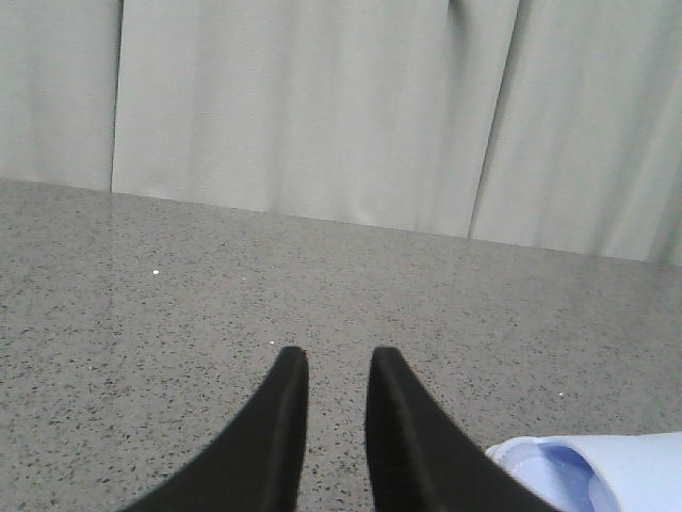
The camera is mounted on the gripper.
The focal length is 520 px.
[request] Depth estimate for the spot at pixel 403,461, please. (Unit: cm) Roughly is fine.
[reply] About 8 centimeters
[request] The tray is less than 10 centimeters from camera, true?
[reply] I can't tell, because I don't see any tray.
